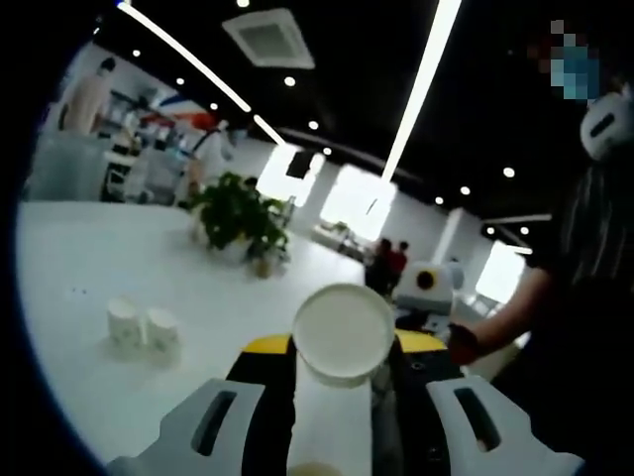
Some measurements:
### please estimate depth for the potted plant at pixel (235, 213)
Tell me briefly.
0.6 meters, roughly.

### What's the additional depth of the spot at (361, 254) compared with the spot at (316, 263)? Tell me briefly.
by 2.0 meters

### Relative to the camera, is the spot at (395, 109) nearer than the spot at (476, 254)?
yep

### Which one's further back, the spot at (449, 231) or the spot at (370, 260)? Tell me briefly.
It would be the spot at (449, 231).

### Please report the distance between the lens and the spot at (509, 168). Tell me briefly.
Roughly 2.2 meters from the viewpoint.

